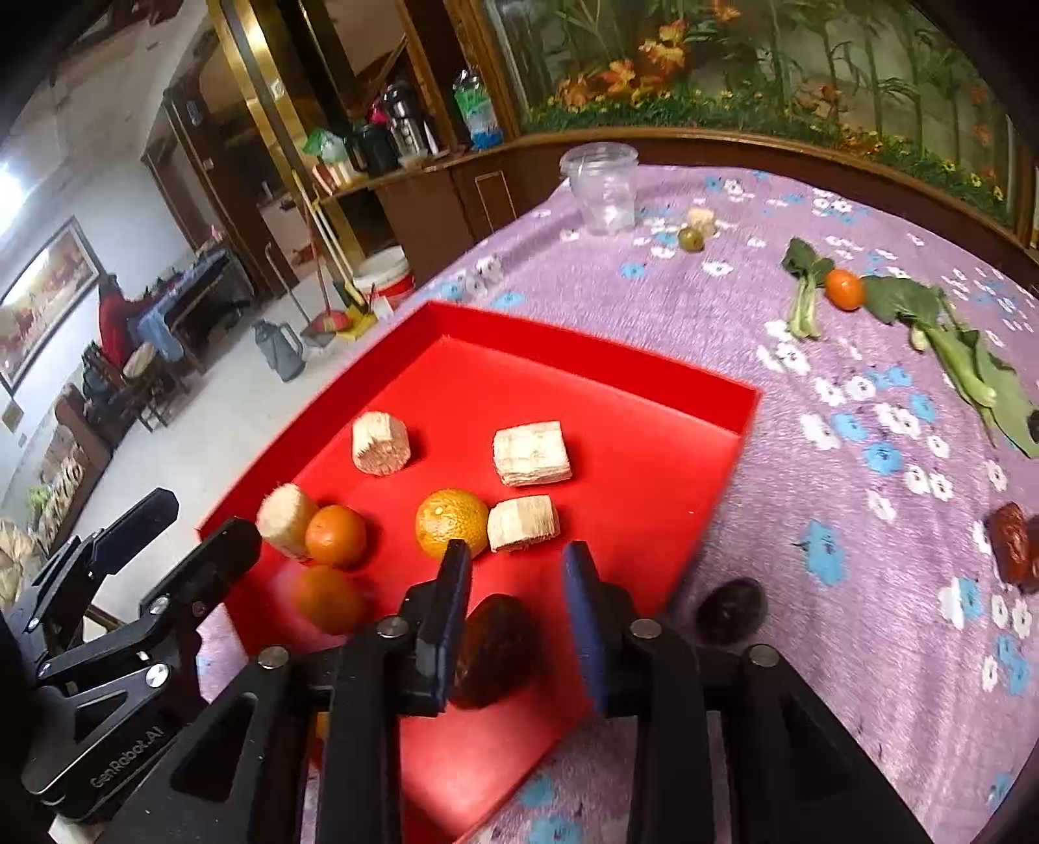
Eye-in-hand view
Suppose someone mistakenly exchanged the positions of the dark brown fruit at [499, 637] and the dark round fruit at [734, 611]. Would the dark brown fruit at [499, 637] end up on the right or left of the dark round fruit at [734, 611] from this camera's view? right
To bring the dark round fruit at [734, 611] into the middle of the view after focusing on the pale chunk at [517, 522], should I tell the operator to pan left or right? right
